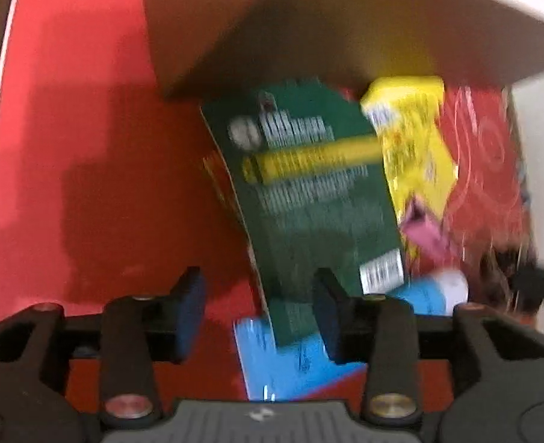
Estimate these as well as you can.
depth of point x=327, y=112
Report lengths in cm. I'd estimate 20.5 centimeters.
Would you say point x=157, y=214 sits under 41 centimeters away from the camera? yep
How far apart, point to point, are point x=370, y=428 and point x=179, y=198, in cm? Looks like 14.7 centimeters.
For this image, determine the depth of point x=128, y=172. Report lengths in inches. It's roughly 7.1 inches from the lens.
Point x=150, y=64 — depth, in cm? About 18.9 centimeters.
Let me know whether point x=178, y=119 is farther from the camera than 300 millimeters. nope
